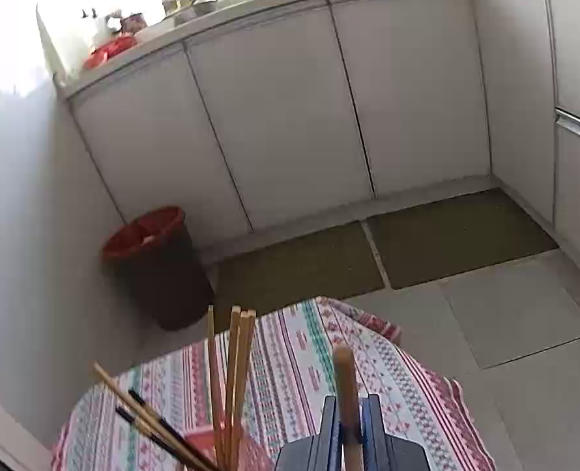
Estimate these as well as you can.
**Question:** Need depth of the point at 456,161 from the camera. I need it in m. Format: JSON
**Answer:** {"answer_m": 1.227}

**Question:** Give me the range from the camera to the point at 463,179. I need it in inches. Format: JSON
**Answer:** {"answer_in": 49.7}

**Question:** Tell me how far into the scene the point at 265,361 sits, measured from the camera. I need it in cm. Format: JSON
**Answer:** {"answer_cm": 55.7}

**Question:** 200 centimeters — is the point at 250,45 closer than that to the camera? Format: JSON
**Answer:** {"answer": true}

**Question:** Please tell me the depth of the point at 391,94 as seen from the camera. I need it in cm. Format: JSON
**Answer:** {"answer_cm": 111.9}

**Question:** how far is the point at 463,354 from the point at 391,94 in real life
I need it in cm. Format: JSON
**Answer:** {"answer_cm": 76.5}

